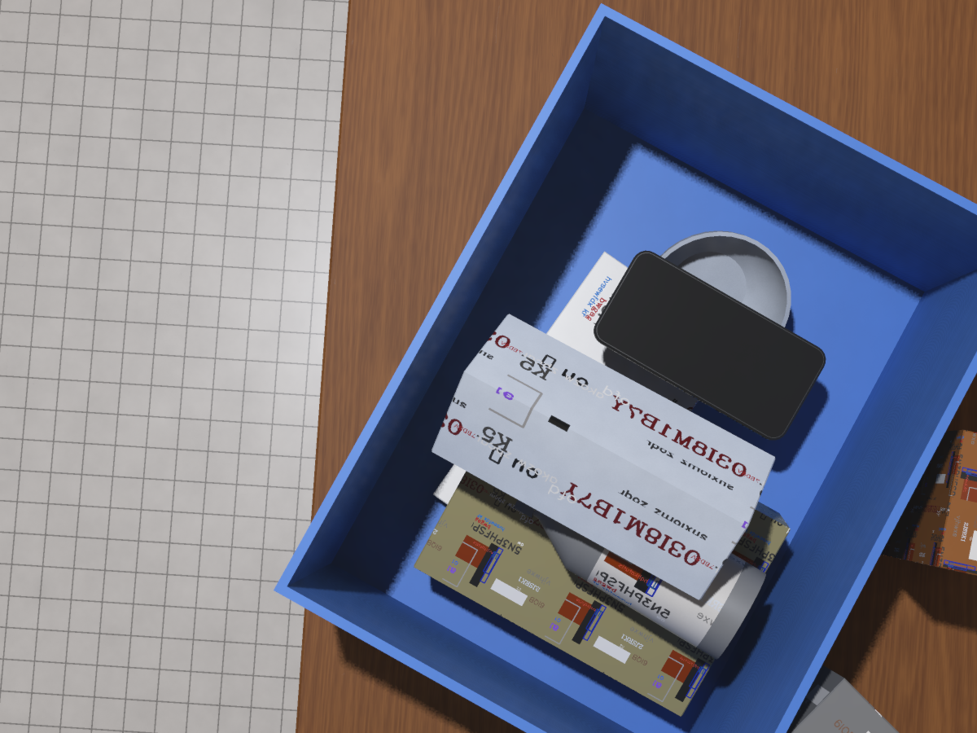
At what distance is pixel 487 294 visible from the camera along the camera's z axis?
1061 mm

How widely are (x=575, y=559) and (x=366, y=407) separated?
23.1 centimetres

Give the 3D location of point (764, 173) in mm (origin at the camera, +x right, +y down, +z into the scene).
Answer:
(192, -134, 986)

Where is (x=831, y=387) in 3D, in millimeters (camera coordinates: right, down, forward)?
(254, 15, 1053)

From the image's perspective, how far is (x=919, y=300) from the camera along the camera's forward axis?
1.06m

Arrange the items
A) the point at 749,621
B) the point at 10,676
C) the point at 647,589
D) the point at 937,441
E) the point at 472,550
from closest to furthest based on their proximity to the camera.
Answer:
the point at 937,441 → the point at 647,589 → the point at 472,550 → the point at 749,621 → the point at 10,676

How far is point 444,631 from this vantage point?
1.01 m

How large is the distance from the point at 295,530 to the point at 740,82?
44.68 inches

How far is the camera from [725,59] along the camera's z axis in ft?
3.53

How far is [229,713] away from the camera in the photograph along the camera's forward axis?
1.82 meters

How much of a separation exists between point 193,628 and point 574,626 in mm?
985

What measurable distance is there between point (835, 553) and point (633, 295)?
21.7cm

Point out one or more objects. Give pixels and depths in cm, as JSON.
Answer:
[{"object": "box", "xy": [603, 455], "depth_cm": 83.5}]

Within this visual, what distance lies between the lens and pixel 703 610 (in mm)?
883

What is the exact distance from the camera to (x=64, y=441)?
1852 mm

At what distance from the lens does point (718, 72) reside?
85.1cm

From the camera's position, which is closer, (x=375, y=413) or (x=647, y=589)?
(x=375, y=413)

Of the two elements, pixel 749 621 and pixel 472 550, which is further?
pixel 749 621
